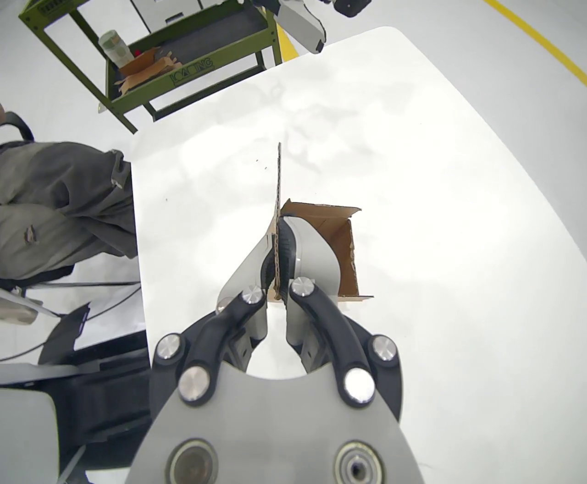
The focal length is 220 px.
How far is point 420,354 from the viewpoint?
24.5 cm

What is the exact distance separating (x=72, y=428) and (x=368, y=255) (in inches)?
31.01

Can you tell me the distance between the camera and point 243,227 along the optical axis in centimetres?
34.0

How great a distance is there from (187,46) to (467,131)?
1.001 m

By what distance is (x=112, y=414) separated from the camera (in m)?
0.539

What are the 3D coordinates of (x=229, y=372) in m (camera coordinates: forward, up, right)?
(0.061, -0.039, -0.015)

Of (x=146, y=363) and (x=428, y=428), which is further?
(x=146, y=363)

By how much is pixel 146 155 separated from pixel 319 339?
19.02 inches

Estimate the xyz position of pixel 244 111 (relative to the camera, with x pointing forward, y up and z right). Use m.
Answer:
(0.404, 0.230, -0.069)

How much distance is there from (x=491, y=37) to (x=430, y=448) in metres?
1.995

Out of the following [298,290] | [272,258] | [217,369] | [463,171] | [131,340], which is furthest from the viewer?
[131,340]

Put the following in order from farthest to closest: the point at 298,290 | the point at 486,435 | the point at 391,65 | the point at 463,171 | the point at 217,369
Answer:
the point at 391,65, the point at 463,171, the point at 486,435, the point at 298,290, the point at 217,369

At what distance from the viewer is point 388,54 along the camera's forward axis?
0.379 m

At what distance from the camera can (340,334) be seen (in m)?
0.069

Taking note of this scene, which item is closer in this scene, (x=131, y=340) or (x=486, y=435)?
(x=486, y=435)

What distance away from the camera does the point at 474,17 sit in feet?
3.821

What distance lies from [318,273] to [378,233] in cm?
23.0

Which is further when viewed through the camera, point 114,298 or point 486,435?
point 114,298

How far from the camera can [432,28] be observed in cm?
118.7

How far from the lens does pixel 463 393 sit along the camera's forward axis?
223 mm

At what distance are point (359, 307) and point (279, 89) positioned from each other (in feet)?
1.318

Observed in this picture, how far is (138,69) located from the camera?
2.496 feet

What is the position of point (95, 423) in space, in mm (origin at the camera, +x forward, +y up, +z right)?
(511, -486, -475)
